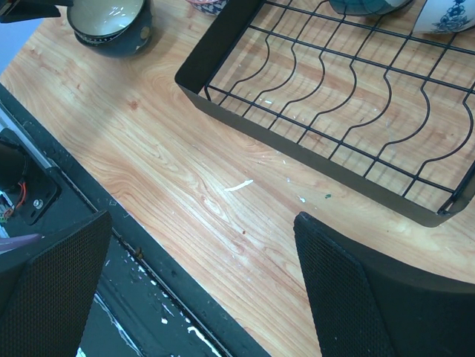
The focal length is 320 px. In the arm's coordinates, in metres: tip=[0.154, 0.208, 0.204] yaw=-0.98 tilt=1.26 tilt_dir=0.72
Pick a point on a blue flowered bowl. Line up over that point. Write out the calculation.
Blue flowered bowl: pixel (447, 16)
Going straight down, the gripper lands at: (282, 261)
Error right in the picture ≈ 0.166 m
Error up in the picture ≈ 0.183 m
Picture right, in the arm's axes = (cos(yaw), sin(yaw)) = (cos(-0.98), sin(-0.98)) = (0.557, -0.830)
Picture up, in the arm's axes = (-sin(yaw), cos(yaw)) = (0.830, 0.557)
Move = error right · picture right + error up · picture up = 0.166 · (0.557, -0.830) + 0.183 · (0.830, 0.557) = (0.244, -0.036) m
Goal = tip + move = (0.154, 0.208) + (0.244, -0.036) = (0.398, 0.172) m
Distance to move = √(0.244² + (-0.036)²) = 0.247 m
Lined up before moving (within 0.02 m)? 0.247 ≥ 0.02, so no
